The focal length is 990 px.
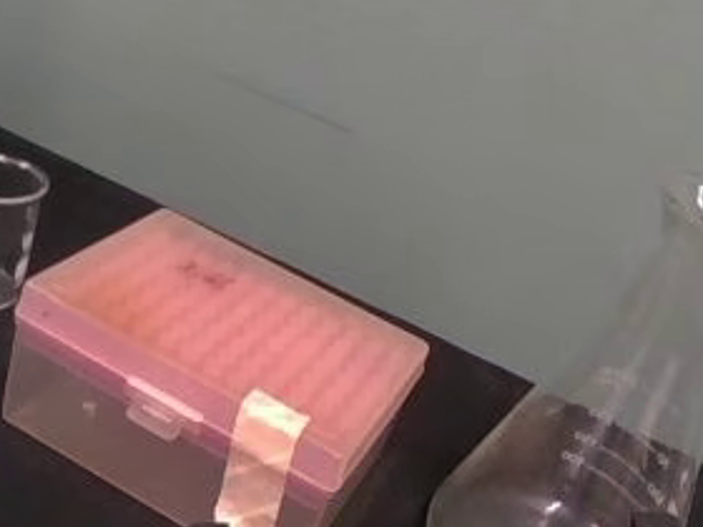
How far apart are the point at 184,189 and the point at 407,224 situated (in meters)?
0.188

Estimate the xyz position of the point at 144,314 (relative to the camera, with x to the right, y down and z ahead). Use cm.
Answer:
(-6.6, 1.6, 31.9)

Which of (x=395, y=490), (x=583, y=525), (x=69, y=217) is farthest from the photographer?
(x=69, y=217)

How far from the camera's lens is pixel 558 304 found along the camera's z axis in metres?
0.719

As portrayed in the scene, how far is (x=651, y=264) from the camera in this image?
28.8 cm

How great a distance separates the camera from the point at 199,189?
0.791 m

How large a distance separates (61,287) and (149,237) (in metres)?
0.049

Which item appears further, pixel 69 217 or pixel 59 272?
pixel 69 217

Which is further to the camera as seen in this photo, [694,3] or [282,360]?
[694,3]

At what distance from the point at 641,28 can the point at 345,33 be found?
20.6 cm

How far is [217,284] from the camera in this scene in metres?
0.346

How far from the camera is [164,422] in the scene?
0.306m

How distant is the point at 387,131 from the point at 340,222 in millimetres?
83

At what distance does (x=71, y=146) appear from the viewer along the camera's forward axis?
821mm

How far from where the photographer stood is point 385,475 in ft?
1.218

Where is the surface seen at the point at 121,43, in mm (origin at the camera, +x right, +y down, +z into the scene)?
(-179, -172, 767)

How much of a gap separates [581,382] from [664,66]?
1.290 ft

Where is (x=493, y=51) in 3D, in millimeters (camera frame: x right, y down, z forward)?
(97, -146, 668)

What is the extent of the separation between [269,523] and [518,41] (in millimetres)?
445

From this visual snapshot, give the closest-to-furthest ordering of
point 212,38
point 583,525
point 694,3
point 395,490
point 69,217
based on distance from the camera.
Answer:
point 583,525, point 395,490, point 69,217, point 694,3, point 212,38

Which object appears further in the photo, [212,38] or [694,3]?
[212,38]

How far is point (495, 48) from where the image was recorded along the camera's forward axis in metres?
0.667

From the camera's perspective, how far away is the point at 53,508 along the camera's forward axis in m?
0.313
